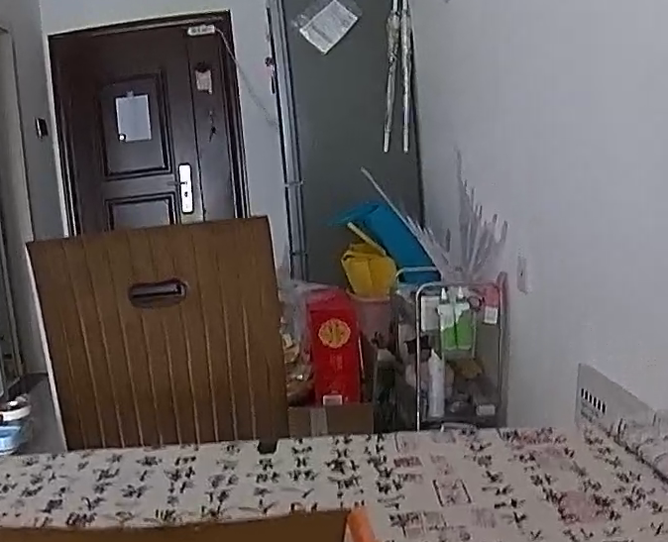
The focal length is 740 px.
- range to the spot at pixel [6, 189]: 3.8m
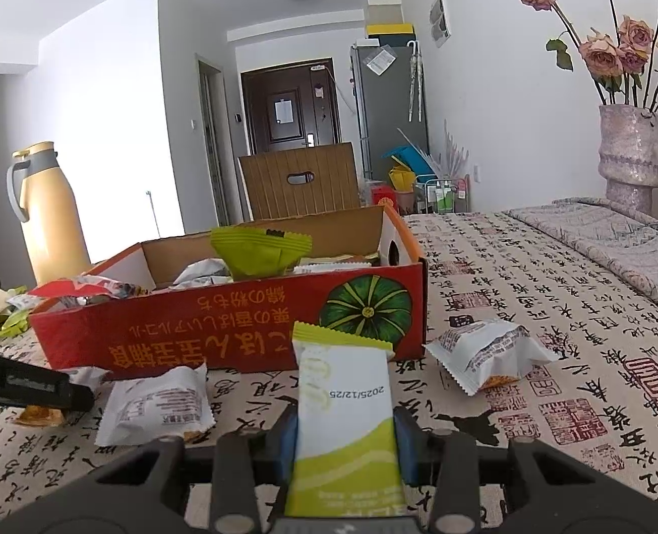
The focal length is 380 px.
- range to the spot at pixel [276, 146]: 4.7m
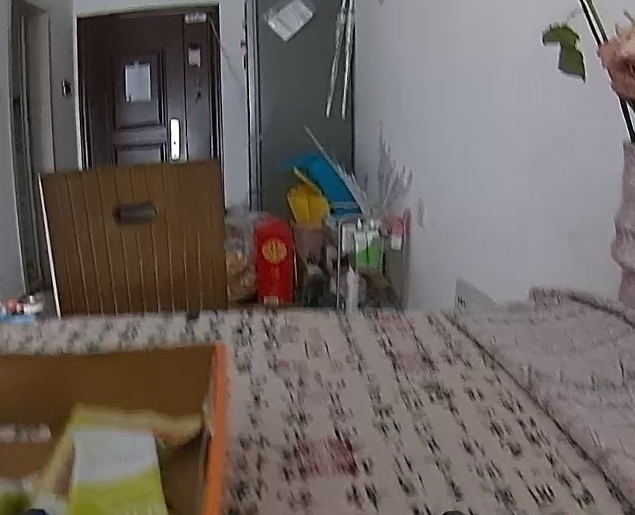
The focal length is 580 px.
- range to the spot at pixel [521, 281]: 1.2m
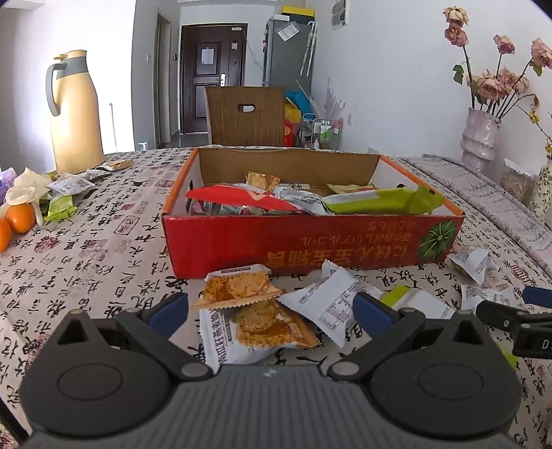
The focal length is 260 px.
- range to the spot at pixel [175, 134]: 4.1m
